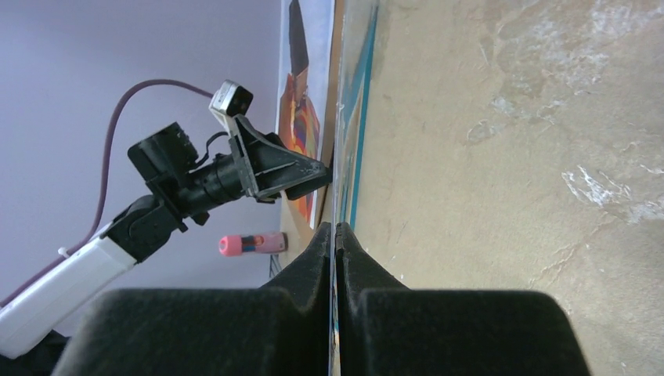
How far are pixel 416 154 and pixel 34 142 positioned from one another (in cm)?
69.4

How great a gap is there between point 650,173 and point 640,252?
3.4cm

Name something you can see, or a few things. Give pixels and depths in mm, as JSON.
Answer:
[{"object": "pink-capped marker", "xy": [253, 244], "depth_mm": 685}]

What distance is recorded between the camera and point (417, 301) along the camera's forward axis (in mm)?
34

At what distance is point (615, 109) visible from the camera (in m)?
0.151

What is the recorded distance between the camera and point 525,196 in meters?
0.194

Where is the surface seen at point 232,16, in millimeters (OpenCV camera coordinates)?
(-208, -350, 664)

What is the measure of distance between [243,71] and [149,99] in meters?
0.189

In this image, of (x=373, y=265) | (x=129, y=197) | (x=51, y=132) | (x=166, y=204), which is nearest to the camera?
(x=373, y=265)

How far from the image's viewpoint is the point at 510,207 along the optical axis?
0.669 feet

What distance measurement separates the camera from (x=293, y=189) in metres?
0.452

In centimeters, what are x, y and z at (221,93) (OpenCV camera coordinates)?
(-14.3, -12.3, 41.4)

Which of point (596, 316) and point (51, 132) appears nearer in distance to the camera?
point (596, 316)

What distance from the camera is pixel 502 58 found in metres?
0.208

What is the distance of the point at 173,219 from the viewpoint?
42.1cm

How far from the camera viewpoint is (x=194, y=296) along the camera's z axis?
0.034 meters

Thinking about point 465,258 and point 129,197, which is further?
point 129,197

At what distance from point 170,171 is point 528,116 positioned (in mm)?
386
